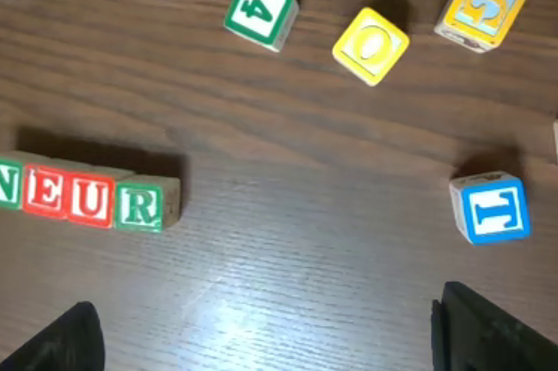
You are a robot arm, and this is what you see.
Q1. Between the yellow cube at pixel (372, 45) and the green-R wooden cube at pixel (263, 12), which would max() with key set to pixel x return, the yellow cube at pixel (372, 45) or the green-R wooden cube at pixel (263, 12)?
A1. The yellow cube.

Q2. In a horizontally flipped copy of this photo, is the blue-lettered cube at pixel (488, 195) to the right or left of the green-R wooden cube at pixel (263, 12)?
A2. Left.

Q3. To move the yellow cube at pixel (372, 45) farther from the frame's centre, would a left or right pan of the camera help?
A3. Left.

